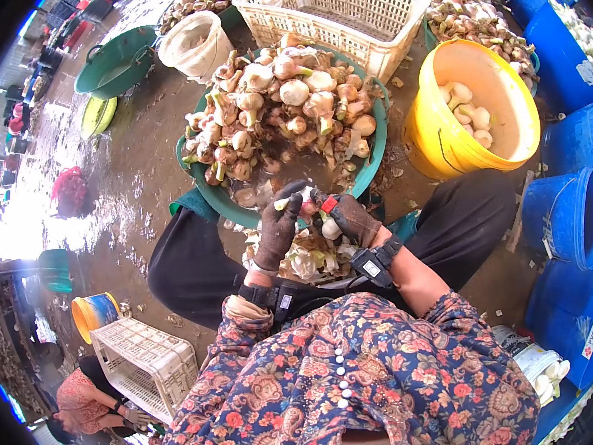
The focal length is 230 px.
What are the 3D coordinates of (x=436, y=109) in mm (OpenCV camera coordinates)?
(255, -210, 326)

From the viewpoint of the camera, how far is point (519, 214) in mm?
440

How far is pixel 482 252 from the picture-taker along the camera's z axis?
30.7 cm

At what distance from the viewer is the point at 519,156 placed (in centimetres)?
30.2

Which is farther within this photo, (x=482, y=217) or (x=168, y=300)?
(x=168, y=300)

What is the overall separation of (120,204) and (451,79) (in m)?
1.44

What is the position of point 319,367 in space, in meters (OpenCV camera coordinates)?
(0.021, 0.144, 0.194)

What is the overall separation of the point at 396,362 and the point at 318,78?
52.3cm

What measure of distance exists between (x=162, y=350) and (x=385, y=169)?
112.1cm

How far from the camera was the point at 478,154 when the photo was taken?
30.5 centimetres

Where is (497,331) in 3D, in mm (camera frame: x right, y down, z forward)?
(729, 403, 516)

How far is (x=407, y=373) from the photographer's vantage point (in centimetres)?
14.3

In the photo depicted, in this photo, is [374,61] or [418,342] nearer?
[418,342]

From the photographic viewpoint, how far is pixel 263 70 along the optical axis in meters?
0.41

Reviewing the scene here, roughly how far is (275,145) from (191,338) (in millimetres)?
888

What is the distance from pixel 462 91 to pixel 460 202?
35.1 centimetres

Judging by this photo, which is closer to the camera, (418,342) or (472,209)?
(418,342)

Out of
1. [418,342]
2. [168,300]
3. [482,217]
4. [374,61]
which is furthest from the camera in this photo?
[374,61]

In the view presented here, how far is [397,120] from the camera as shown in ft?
2.08

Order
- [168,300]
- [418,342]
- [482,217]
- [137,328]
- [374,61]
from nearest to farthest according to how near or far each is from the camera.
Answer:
[418,342] → [482,217] → [168,300] → [374,61] → [137,328]

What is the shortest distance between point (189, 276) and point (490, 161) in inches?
23.90

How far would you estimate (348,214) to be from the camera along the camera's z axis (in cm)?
35.3

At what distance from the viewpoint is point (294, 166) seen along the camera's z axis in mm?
597
